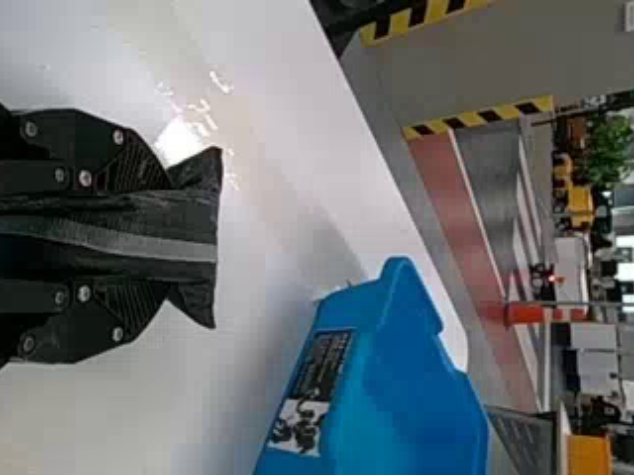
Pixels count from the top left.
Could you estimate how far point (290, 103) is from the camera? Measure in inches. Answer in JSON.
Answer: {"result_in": 14.6}
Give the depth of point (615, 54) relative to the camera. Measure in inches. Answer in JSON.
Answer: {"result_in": 76.3}
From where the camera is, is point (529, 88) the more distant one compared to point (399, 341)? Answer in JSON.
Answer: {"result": true}
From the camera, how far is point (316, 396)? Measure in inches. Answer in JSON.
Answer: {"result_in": 11.3}
